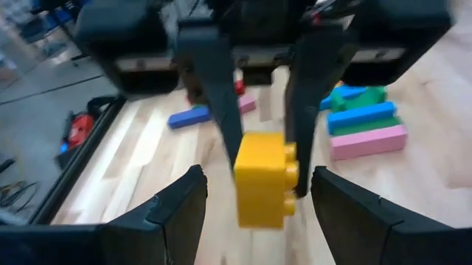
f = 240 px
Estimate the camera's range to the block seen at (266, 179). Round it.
9 cm
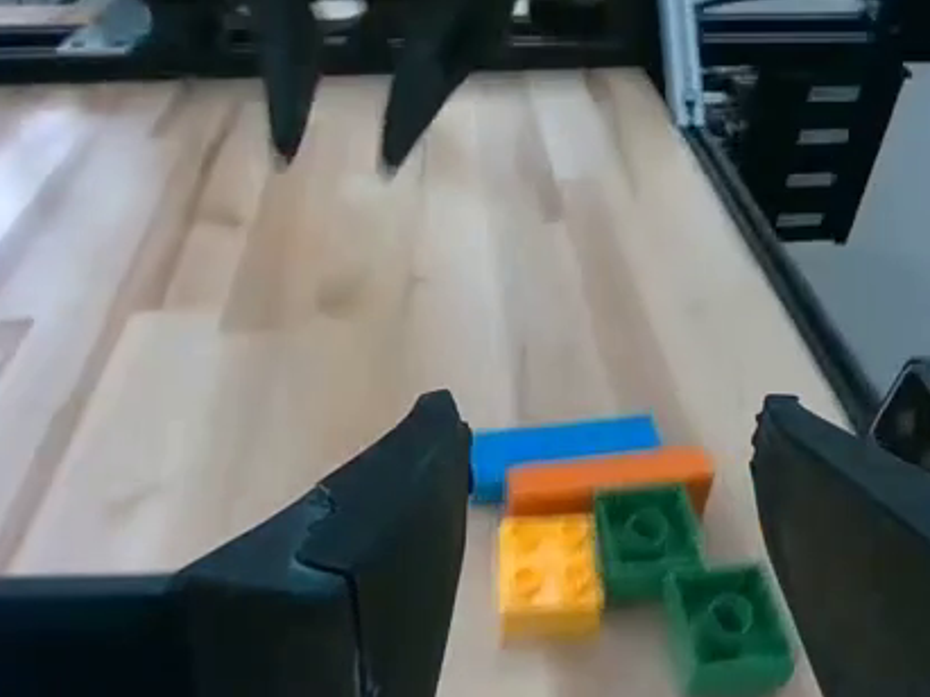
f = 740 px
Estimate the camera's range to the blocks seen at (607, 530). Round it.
24 cm
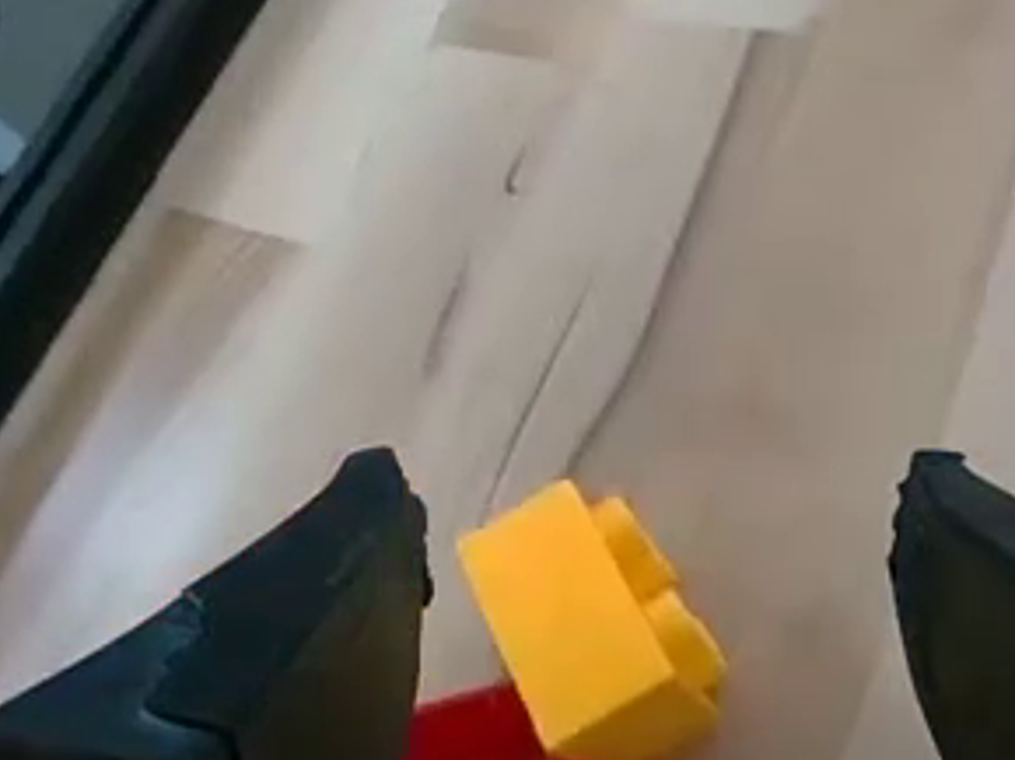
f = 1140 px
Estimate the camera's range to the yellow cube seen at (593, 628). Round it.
15 cm
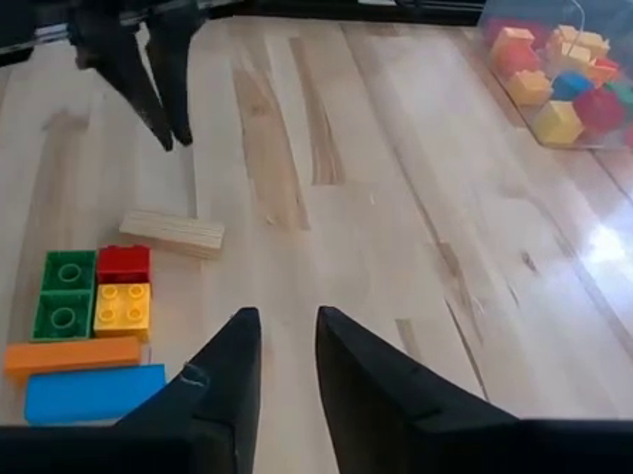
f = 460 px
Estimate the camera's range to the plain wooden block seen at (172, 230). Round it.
34 cm
